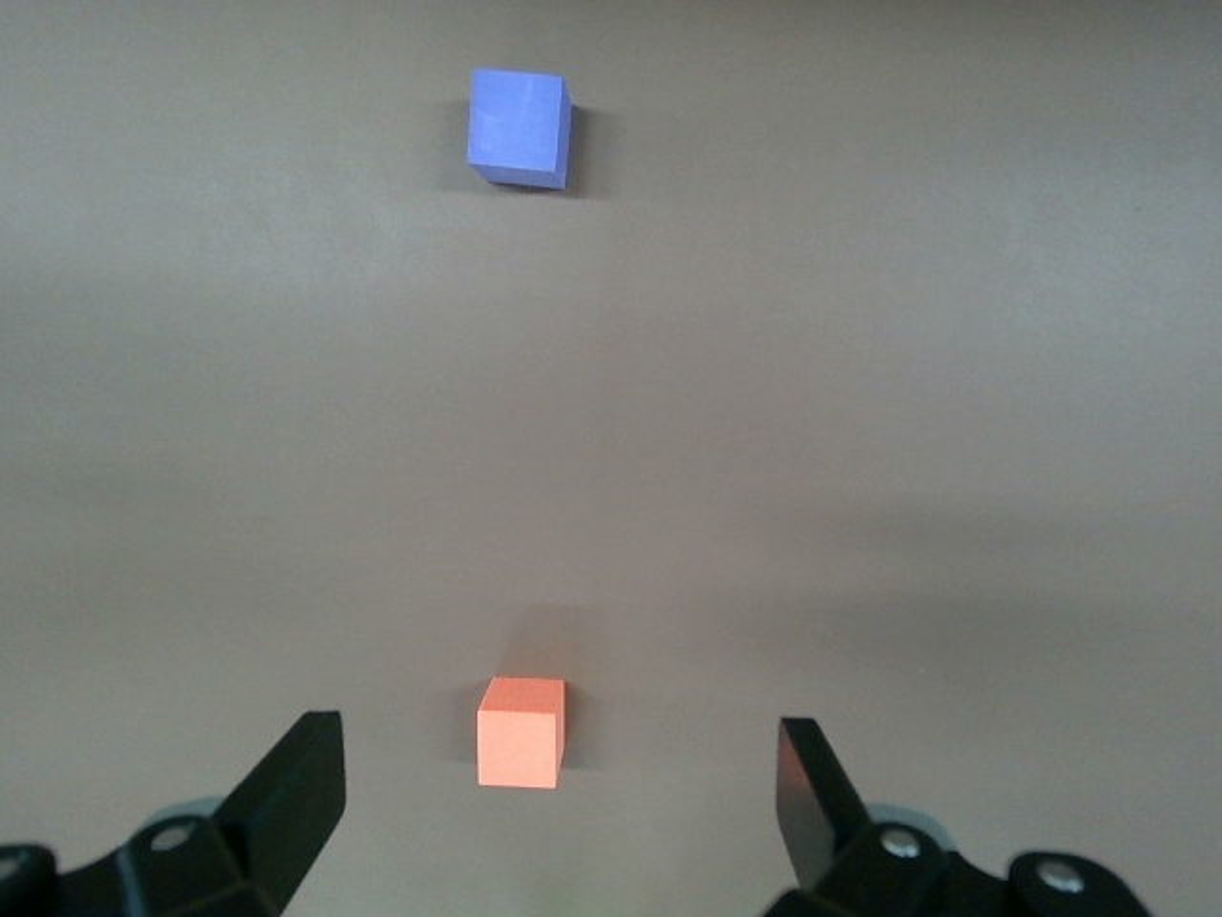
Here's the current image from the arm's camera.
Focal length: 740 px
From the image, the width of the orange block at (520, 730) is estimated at three inches.
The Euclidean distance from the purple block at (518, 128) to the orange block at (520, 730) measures seventeen inches.
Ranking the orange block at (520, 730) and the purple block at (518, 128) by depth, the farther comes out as the orange block.
